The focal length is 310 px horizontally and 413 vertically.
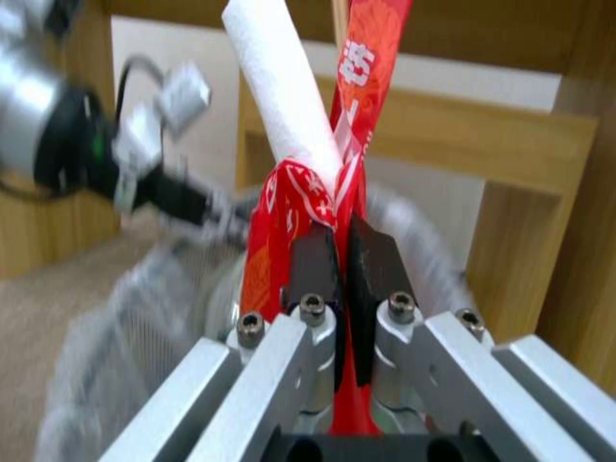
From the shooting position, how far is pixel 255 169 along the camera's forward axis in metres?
0.637

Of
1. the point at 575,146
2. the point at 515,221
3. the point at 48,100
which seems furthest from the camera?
the point at 515,221

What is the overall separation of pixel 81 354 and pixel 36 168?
93mm

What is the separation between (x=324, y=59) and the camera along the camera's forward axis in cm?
95.4

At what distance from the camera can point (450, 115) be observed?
1.653 feet

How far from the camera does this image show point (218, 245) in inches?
9.54

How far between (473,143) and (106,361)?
0.530 m

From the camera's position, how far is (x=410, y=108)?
515 millimetres

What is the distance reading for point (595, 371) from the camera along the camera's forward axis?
1.674ft

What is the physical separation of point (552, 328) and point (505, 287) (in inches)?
3.84

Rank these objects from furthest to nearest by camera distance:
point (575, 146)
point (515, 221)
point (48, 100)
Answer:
point (515, 221) → point (575, 146) → point (48, 100)

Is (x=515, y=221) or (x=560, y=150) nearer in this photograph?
(x=560, y=150)

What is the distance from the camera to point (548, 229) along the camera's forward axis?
0.512 metres

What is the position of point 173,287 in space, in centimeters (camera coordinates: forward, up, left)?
(23.6, -3.3, 10.1)

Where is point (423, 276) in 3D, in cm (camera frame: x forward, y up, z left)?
(19.3, -2.2, -7.2)

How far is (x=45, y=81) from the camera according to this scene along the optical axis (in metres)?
0.200

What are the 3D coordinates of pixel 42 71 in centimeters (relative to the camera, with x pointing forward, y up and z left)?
(20.2, 7.7, 17.1)

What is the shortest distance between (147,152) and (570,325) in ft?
2.327

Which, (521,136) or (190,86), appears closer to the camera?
(190,86)

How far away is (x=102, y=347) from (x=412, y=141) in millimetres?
479

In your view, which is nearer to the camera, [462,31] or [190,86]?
[190,86]

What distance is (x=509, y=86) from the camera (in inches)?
39.67

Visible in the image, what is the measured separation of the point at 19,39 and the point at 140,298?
14.5cm
